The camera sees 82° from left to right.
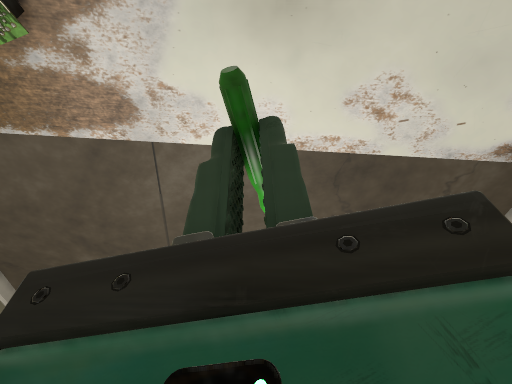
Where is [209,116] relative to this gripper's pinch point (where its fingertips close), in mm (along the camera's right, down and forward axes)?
(-57, -70, 227)

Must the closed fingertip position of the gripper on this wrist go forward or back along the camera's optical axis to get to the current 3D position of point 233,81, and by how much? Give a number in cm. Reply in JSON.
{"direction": "back", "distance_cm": 2.9}

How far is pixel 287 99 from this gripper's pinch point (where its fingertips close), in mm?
236

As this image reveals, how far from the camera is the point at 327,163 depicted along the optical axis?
4.426 feet

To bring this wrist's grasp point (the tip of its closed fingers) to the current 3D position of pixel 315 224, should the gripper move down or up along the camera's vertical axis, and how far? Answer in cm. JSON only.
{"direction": "down", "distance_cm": 3.4}

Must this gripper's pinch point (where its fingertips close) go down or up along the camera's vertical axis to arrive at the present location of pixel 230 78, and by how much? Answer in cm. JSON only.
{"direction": "up", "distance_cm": 2.0}

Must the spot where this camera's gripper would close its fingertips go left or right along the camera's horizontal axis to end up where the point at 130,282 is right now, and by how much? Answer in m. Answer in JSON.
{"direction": "left", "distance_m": 0.025}

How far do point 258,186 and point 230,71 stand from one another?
0.06 m

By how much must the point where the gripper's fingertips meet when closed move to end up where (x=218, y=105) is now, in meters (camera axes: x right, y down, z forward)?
(-0.044, -0.081, 0.218)

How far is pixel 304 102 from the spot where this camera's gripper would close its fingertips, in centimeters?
24.3

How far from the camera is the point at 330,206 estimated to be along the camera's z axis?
152.1 cm

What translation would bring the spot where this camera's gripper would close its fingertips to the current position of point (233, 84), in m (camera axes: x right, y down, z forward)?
(-0.007, -0.017, -0.028)

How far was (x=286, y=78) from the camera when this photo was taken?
13.74 inches

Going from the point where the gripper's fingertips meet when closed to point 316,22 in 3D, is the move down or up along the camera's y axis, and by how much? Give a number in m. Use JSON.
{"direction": "up", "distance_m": 0.153}

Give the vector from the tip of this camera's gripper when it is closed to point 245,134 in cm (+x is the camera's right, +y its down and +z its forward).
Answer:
(-0.2, 0.1, -1.4)

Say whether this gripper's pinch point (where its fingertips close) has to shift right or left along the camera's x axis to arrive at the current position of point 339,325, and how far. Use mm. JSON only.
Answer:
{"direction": "right", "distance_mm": 16}

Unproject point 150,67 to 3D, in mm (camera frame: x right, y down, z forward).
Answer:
(-121, -143, 337)

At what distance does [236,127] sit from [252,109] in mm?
11

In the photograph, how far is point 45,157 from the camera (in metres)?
1.29
